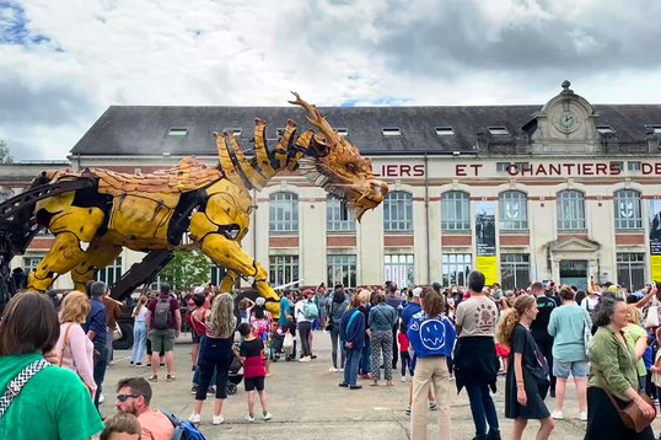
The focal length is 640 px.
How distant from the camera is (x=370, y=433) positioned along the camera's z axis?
7179 millimetres

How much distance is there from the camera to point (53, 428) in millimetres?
2596

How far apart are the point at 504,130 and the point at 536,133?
2.77 metres

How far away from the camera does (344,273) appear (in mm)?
34213

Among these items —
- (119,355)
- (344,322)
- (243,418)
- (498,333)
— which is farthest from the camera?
(119,355)

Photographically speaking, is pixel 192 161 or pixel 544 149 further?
pixel 544 149

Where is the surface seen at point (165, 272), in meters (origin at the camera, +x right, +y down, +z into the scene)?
(-7.85, 2.48, 30.41)

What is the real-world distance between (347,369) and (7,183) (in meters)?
29.8

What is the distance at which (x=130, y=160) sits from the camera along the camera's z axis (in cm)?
3385

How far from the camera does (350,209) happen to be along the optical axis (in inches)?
511

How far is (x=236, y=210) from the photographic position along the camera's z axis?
1241 centimetres

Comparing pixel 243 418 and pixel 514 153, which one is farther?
pixel 514 153

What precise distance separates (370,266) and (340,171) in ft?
70.9

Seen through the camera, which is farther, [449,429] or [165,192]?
[165,192]

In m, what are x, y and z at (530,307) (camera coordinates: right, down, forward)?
(1.85, 0.81, 5.96)

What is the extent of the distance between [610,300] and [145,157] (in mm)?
31448

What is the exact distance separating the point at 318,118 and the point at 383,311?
4323mm

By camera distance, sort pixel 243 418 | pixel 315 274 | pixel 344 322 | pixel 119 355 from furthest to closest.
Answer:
pixel 315 274, pixel 119 355, pixel 344 322, pixel 243 418

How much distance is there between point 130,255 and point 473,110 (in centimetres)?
2194

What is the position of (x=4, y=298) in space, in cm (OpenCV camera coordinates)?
(-840, 201, 1646)

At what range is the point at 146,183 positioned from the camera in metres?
12.6

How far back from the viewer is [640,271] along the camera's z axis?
112 ft

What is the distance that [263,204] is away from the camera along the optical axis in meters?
34.3
